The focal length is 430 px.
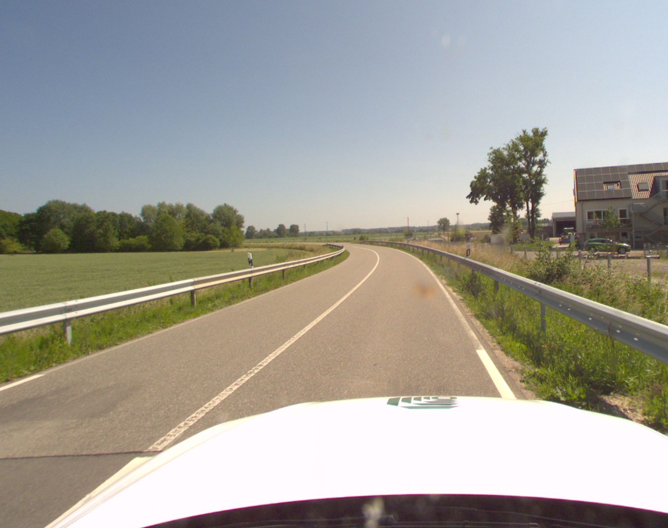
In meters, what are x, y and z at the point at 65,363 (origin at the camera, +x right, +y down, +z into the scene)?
(-3.66, 1.36, 7.04)

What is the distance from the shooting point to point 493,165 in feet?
207

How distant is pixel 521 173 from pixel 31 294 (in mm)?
56611

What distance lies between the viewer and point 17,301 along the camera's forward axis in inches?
1032

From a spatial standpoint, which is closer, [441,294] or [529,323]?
[529,323]

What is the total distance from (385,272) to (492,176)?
48405mm

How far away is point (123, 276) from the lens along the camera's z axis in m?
40.6

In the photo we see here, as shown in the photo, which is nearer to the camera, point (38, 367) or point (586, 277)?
point (38, 367)

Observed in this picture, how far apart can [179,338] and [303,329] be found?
214 centimetres

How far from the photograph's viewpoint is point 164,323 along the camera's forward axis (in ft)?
32.2

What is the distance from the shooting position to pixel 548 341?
5561 millimetres

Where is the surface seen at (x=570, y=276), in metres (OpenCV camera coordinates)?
(6.74, 0.38, 11.18)

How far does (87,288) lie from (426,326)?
28448mm

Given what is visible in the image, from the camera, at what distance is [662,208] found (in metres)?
43.3

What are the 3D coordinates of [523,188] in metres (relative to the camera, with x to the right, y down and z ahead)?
(29.84, -11.53, 62.19)

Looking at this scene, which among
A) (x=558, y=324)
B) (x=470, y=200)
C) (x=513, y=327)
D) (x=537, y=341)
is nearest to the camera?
(x=537, y=341)

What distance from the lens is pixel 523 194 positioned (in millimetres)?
70516

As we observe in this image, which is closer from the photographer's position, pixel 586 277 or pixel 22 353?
pixel 22 353

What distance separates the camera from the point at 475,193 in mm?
67451

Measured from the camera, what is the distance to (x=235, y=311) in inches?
442

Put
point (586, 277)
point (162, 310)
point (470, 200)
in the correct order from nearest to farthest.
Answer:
point (586, 277)
point (162, 310)
point (470, 200)

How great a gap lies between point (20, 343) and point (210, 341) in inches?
140

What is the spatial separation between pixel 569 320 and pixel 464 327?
1735 mm
